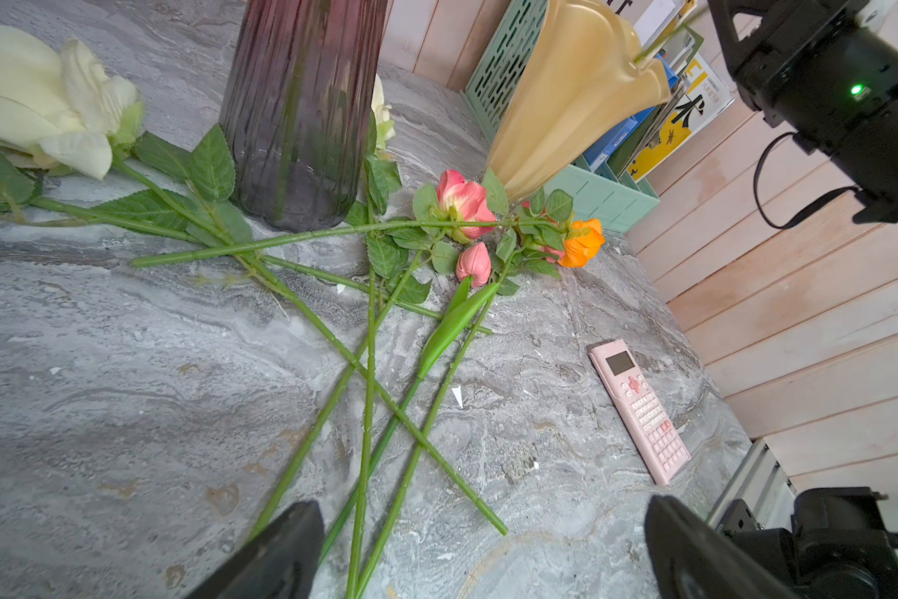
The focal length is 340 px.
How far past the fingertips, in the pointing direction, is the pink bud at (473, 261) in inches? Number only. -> 10.7
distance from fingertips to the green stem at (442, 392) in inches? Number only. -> 7.8
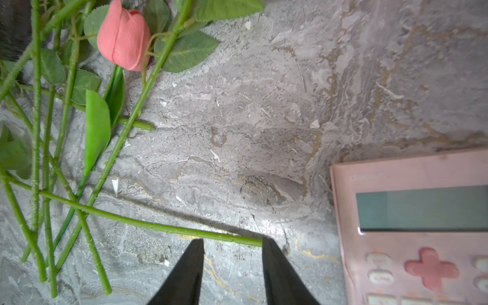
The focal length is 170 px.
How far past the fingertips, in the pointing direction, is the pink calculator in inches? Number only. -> 0.5
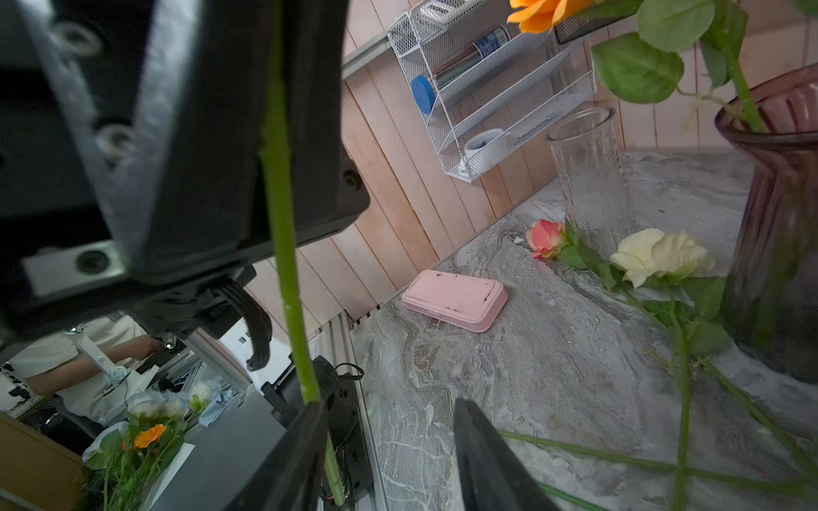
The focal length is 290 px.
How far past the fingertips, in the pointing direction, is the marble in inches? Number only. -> 7.3
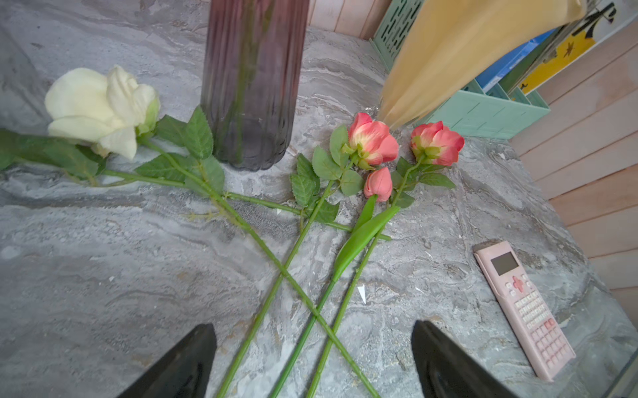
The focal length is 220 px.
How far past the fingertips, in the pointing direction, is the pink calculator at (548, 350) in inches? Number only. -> 4.6
